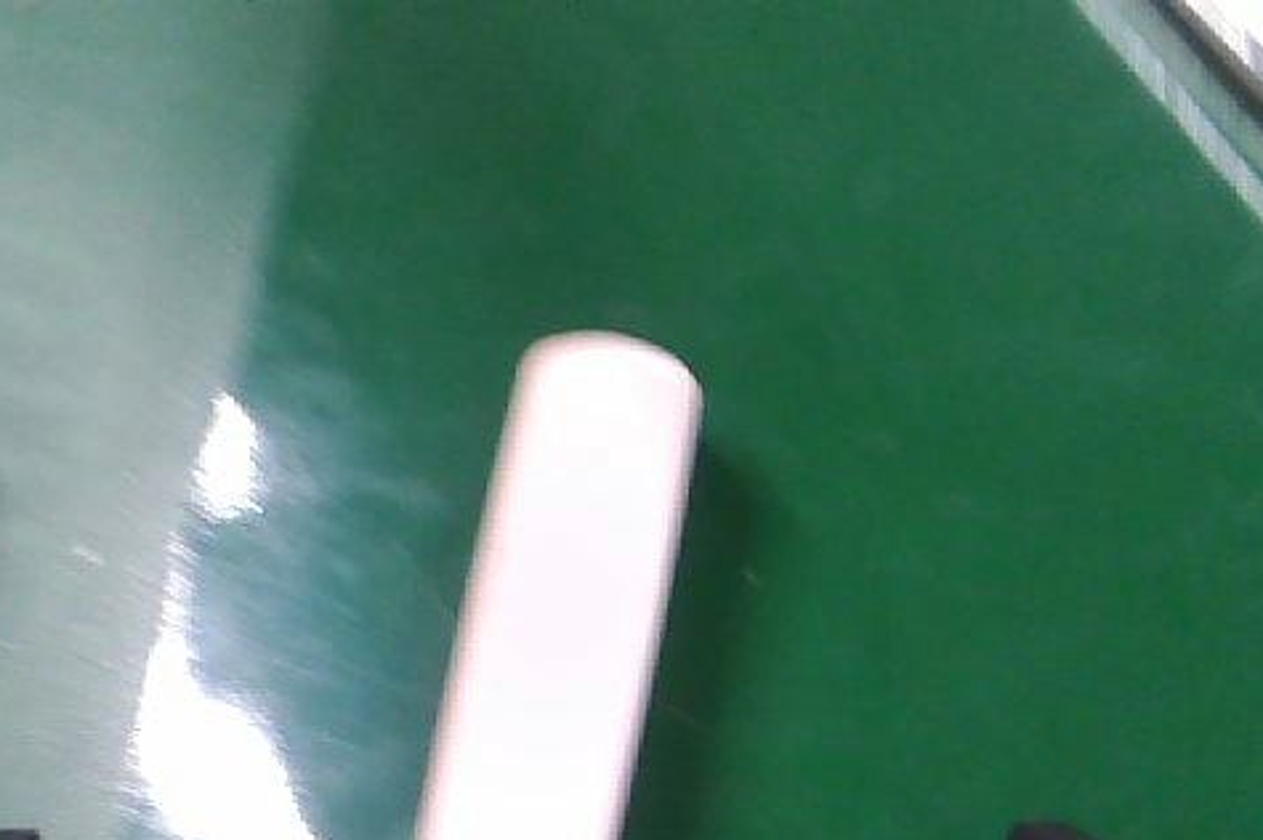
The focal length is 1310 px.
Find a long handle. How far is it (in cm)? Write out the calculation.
Pixel: (557, 644)
Endpoints: (426, 793), (619, 833)
Size in the image = √((619 - 426)² + (833 - 793)²) = 197 px
Real size ≈ 4.0 cm
Depth = focal length · real size / size in the image = 1310 · 4.0 / 197 = 26.6 cm
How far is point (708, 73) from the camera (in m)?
0.363
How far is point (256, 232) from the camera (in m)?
0.358
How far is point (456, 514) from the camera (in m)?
0.335
